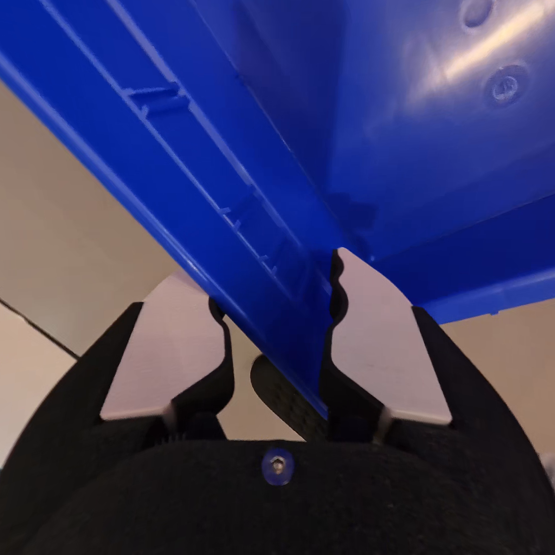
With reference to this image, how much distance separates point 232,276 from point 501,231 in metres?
0.136

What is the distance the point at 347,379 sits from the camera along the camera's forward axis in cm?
7.0

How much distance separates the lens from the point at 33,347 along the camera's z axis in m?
2.135

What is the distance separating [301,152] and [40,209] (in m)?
0.245

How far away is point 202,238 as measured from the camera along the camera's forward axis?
0.095 meters

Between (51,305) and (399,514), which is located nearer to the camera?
(399,514)

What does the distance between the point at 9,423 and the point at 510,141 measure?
2.779 metres

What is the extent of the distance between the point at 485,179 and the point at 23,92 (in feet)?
0.598

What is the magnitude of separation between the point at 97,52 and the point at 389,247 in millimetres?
162

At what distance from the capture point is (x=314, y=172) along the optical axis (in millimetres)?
159

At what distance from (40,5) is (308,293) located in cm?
12.8

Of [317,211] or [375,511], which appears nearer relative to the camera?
[375,511]

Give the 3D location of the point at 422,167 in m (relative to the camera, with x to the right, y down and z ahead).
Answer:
(0.075, -0.057, 0.144)

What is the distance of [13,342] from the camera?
207.4cm

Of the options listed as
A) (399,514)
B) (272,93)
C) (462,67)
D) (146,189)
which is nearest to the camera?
(399,514)

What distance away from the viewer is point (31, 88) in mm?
70

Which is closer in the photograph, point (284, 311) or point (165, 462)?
point (165, 462)

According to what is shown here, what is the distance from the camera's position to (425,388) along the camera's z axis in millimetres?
68

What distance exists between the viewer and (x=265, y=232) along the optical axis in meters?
0.122

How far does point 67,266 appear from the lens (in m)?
0.293

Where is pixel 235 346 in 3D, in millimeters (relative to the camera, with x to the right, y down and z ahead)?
(-42, 69, 288)

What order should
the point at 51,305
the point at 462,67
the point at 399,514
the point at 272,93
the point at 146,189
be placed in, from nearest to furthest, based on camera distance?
the point at 399,514 → the point at 146,189 → the point at 462,67 → the point at 272,93 → the point at 51,305

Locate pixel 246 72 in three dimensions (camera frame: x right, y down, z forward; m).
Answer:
(-0.015, -0.103, 0.138)
